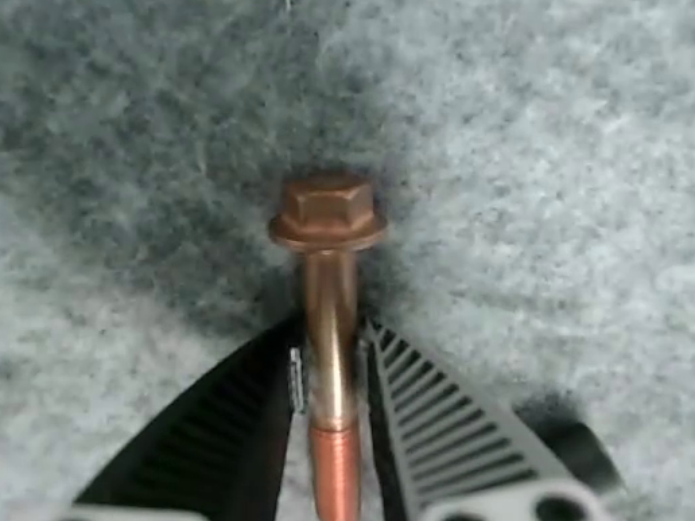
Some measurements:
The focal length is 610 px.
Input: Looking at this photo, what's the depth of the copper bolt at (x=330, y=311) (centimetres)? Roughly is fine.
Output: 10
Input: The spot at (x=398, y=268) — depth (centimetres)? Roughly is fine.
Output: 10
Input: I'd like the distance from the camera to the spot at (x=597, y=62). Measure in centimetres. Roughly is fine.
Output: 9
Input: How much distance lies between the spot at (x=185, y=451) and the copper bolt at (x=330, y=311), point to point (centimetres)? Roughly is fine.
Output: 3
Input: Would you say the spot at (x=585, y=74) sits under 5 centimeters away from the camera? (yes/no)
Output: No.
